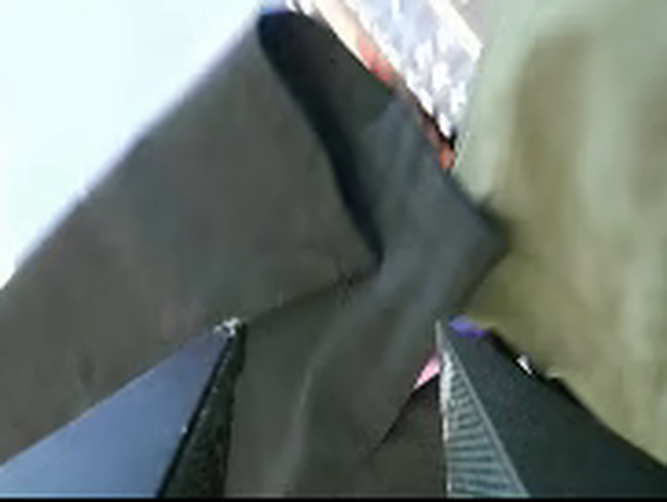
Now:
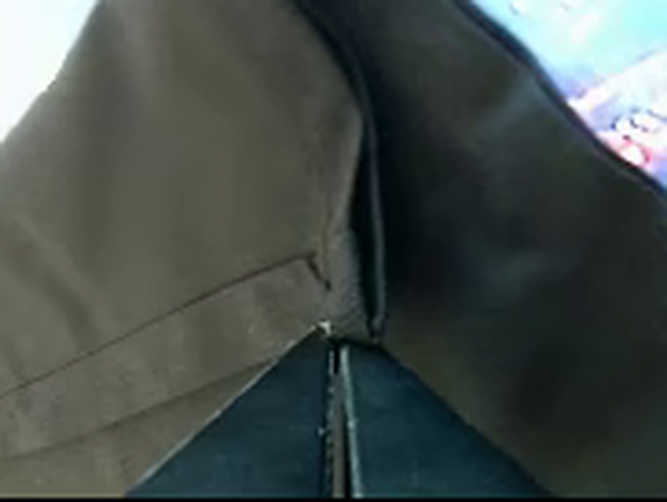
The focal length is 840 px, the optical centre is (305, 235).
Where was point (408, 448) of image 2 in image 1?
on the gripper
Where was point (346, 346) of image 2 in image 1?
on the gripper
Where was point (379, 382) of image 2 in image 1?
on the gripper
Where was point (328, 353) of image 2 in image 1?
on the gripper
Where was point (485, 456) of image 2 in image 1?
on the gripper
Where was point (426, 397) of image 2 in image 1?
on the gripper
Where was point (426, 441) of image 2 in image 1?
on the gripper
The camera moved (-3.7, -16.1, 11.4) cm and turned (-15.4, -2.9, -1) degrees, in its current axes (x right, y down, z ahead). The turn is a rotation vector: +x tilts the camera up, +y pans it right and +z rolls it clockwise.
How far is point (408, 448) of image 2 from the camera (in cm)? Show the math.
In image 1: it moves with the camera, so can't triangulate
Depth by eye ≈ 11.2 cm
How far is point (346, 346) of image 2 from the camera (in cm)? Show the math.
In image 1: it moves with the camera, so can't triangulate
Depth by eye ≈ 15.0 cm
